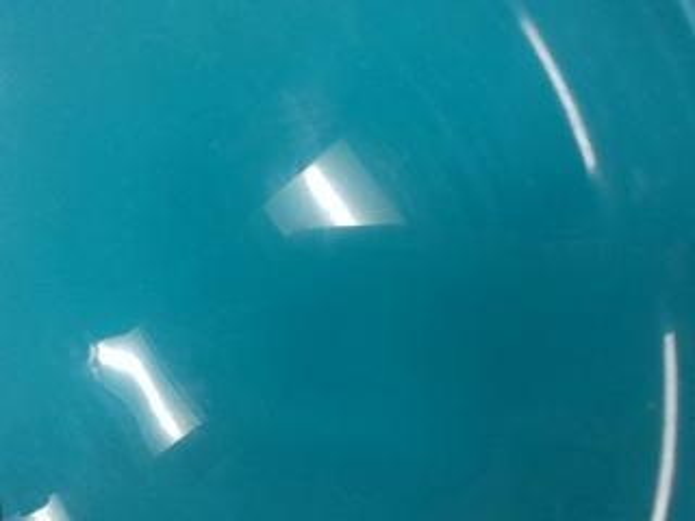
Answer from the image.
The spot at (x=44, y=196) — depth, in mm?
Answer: roughly 94 mm
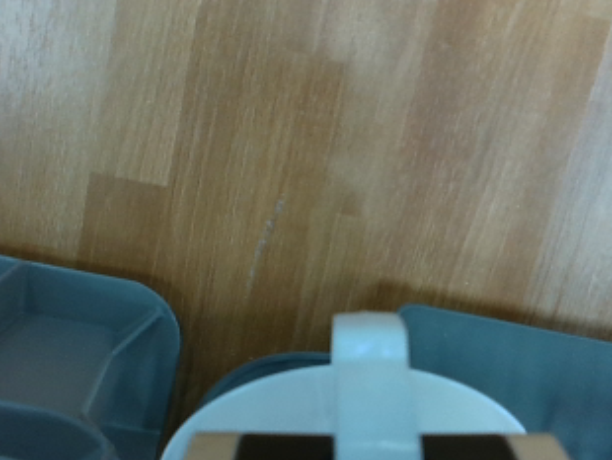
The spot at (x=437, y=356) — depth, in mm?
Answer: roughly 226 mm
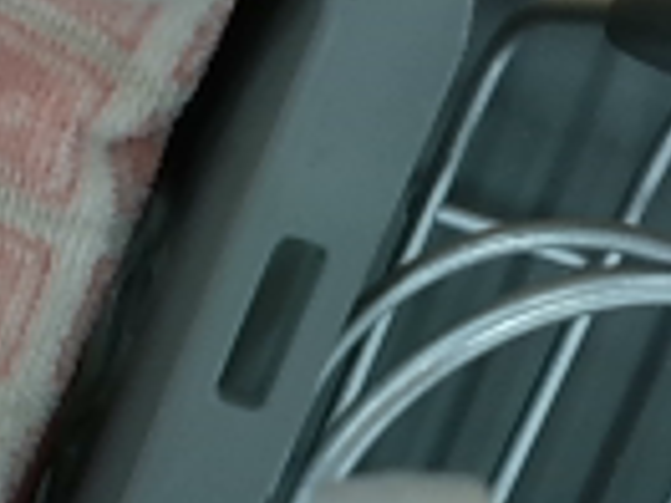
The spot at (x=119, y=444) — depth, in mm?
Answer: roughly 186 mm
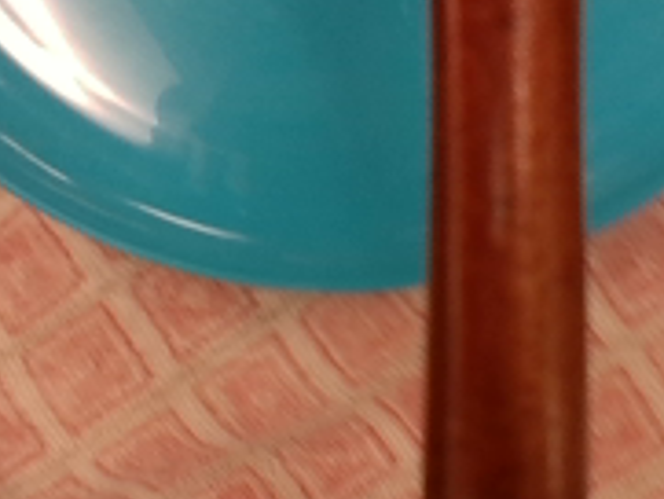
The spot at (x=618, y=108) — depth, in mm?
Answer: roughly 174 mm
